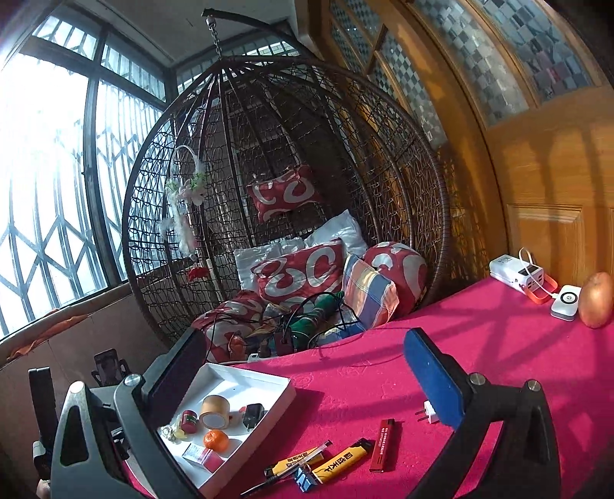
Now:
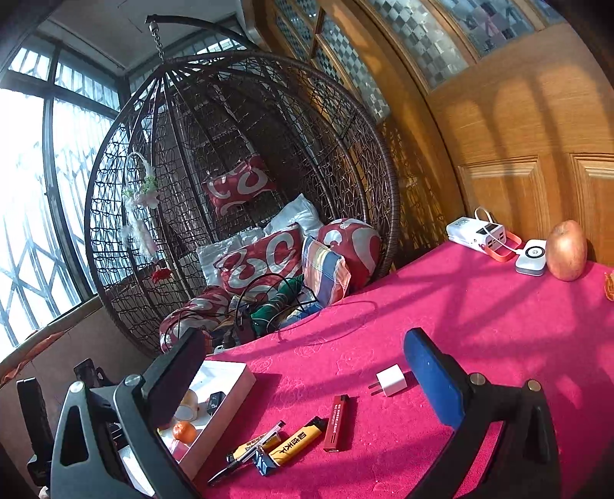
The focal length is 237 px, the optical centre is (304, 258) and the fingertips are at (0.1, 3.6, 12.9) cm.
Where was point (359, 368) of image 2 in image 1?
[404, 394]
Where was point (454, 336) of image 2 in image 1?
[493, 370]
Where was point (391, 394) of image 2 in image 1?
[435, 421]
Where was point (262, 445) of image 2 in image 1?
[306, 463]
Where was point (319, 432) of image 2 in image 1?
[365, 452]
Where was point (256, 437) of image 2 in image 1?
[298, 454]
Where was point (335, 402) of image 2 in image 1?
[382, 425]
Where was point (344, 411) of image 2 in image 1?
[391, 435]
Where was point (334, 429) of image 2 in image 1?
[381, 451]
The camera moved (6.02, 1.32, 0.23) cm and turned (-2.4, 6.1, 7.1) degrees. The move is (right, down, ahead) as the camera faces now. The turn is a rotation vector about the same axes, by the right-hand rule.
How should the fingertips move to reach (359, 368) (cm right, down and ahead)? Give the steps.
In image 1: (404, 394)
Lens distortion: too large to triangulate
Depth ≈ 30.2 cm
Right of the camera ≈ 7.7 cm
Down from the camera ≈ 15.5 cm
From the fingertips = (right, down, depth) − fingertips = (7.7, 15.5, 30.2) − (0.1, 3.6, 12.9) = (7.6, 11.9, 17.3) cm
Between the fingers? no
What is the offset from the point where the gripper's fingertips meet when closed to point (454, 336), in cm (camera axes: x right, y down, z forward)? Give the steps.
In image 1: (493, 370)
Lens distortion: too large to triangulate
Depth ≈ 26.0 cm
Right of the camera ≈ 20.1 cm
Down from the camera ≈ 10.5 cm
From the fingertips = (right, down, depth) − fingertips = (20.1, 10.5, 26.0) − (0.1, 3.6, 12.9) = (20.0, 6.9, 13.1) cm
Between the fingers? no
